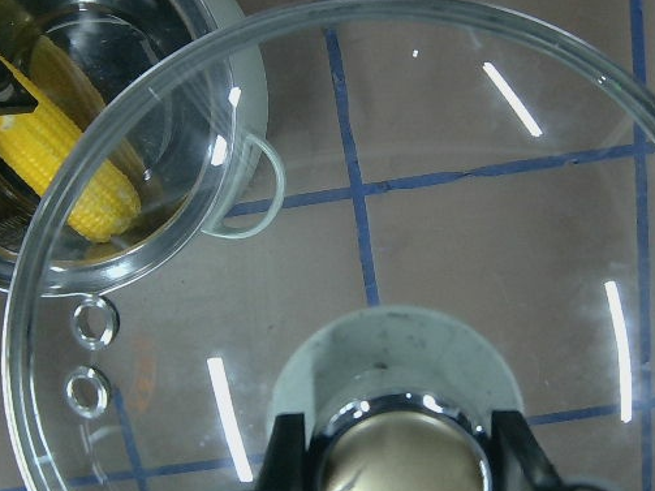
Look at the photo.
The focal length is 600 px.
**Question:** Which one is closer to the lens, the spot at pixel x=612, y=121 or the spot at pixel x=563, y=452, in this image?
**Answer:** spot at pixel x=612, y=121

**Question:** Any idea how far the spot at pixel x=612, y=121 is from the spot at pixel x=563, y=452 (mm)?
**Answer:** 308

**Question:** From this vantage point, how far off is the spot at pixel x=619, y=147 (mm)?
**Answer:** 481

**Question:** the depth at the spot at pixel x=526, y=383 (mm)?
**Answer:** 544

